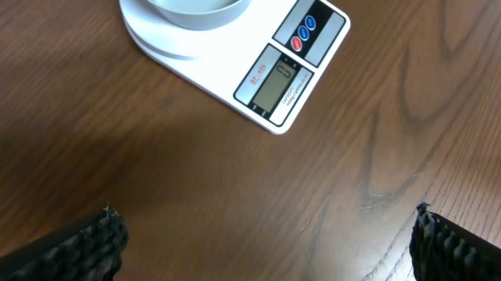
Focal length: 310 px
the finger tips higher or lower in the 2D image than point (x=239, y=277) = higher
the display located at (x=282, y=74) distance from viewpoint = 30.6 cm
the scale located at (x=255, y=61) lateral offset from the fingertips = 1.6 cm to the left
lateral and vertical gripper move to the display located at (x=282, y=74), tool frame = 1.1 cm to the right, then 2.2 cm down
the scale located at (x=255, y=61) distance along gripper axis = 22.6 cm
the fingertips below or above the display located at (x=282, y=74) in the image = below
